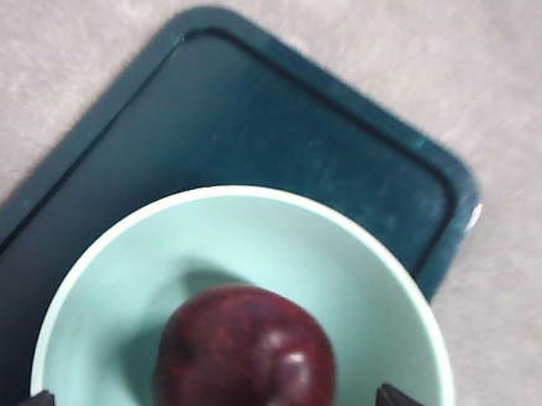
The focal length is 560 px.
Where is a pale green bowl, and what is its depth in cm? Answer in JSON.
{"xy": [122, 280], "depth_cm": 19.2}
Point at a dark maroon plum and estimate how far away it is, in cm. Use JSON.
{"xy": [245, 383], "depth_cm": 16.3}
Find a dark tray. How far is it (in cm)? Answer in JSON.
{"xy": [282, 120], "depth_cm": 25.7}
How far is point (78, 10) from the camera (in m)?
0.265
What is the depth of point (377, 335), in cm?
19.2
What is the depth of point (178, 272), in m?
0.211
